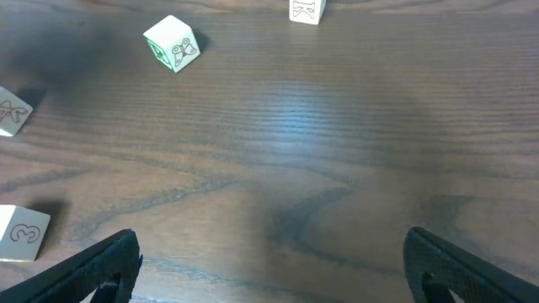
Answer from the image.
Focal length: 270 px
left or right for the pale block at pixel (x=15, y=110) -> left
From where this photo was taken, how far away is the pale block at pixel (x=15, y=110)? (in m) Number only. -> 0.230
